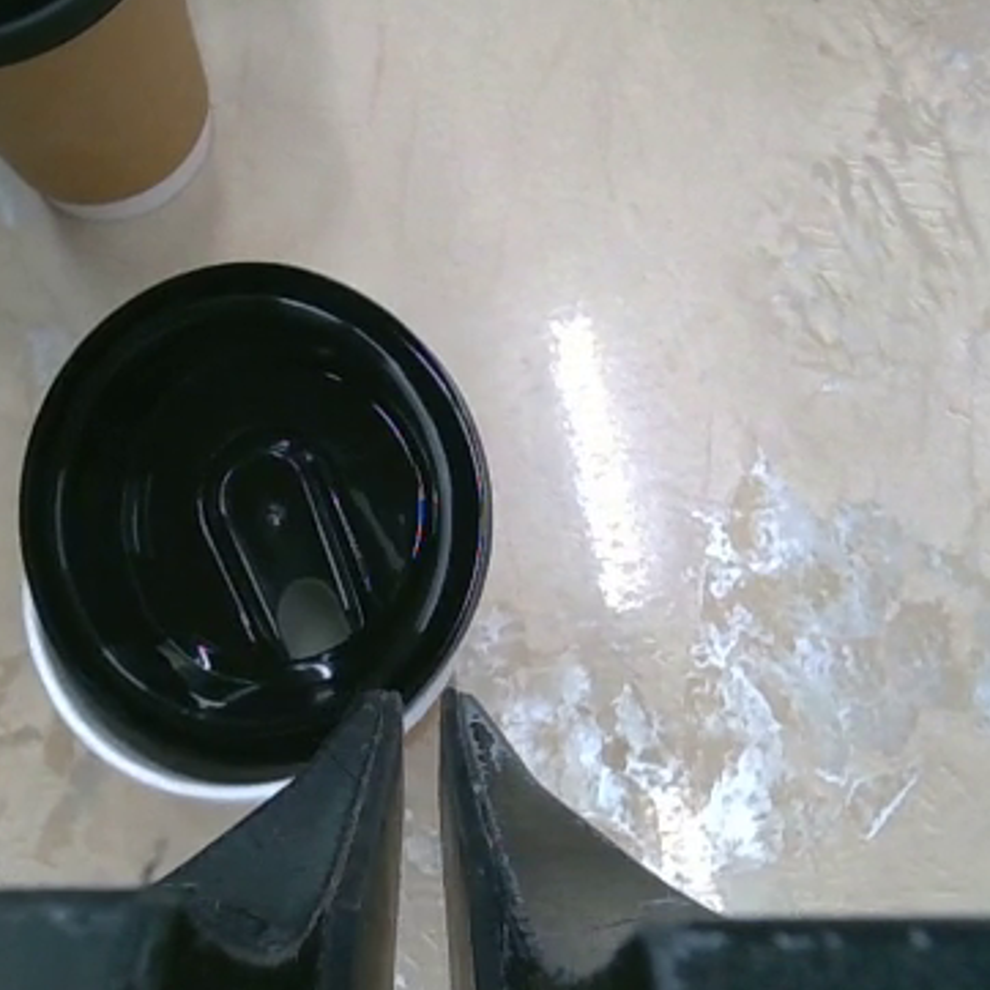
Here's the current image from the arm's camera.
### Swiping the cup toward the gripper: right or left, from the camera's view?
right

### Using column numbers that increase to the right, is the column of the black lid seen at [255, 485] the bigger number compared with the cup?
yes

### If a marble started at the black lid and rolled straight toward the right edge of the photo, would it cross the photo's centre line?
yes

### Trimming the picture strip by strip from its bottom, does the cup survive longer than the black lid?
yes

### If the items were listed from top to bottom as they appear in the image, would the cup come before the black lid?
yes

